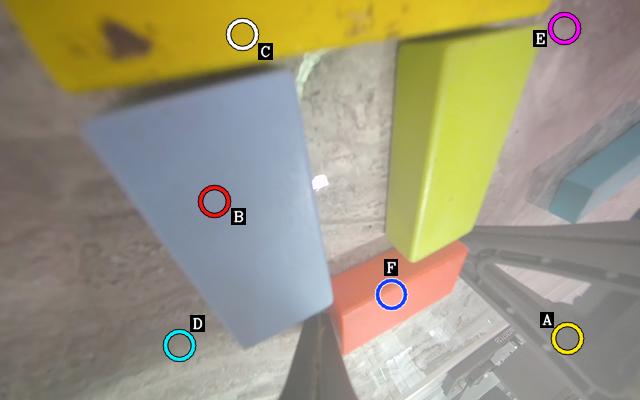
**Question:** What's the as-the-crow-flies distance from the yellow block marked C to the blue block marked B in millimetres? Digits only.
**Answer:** 24

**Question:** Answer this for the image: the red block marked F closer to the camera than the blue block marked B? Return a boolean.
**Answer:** False

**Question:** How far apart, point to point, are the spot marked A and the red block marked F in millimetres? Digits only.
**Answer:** 78

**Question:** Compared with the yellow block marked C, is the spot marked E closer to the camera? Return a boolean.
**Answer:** False

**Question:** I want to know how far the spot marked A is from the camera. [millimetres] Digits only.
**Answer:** 91

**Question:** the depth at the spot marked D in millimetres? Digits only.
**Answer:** 71

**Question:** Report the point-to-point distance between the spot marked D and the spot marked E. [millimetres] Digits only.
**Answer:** 161

